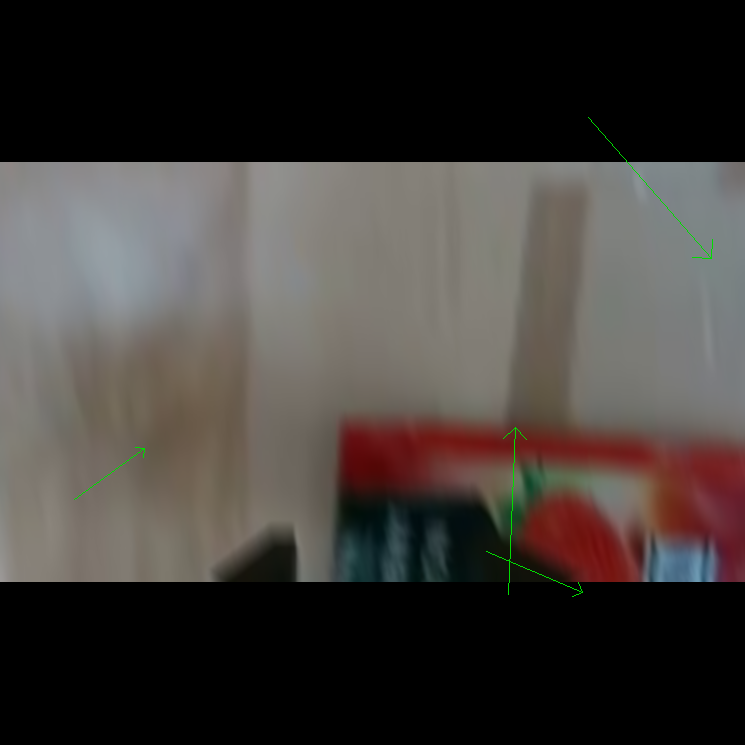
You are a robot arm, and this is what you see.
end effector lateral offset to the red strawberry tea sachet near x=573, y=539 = Right: 3 centimetres
